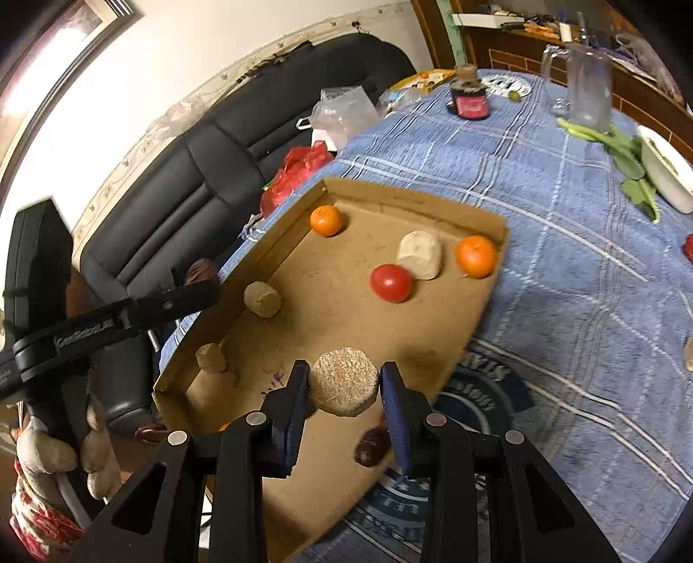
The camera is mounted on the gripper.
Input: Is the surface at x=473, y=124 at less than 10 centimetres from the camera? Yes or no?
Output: no
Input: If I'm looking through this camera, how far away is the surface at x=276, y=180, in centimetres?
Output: Roughly 65.1 centimetres from the viewpoint.
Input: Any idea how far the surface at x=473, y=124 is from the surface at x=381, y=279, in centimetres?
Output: Close to 31.0 centimetres.
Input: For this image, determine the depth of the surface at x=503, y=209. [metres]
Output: I'd say 0.214 metres.
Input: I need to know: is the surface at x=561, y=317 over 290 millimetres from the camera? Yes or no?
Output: no
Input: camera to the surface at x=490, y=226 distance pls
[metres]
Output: Depth: 0.181 metres.
